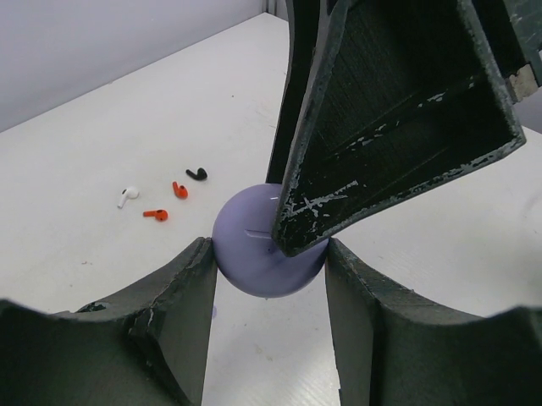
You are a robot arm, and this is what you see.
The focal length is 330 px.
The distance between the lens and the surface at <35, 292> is 34.9 cm.
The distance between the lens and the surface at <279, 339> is 32.8 cm.
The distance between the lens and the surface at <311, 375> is 30.9 cm.
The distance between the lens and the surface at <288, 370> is 31.1 cm.
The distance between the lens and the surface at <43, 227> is 39.7 cm.
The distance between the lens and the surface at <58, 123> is 51.0 cm.
